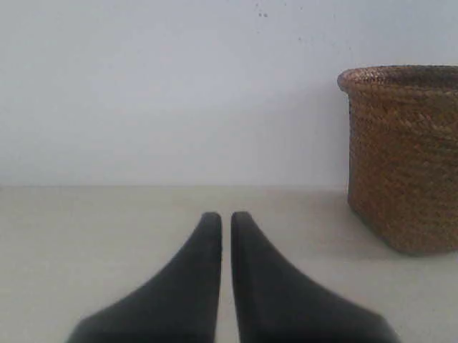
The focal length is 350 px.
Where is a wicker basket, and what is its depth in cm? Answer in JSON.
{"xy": [404, 158], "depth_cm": 45.2}
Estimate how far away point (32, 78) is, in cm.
63.4
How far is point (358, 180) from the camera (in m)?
0.549
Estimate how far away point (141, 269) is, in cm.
46.0
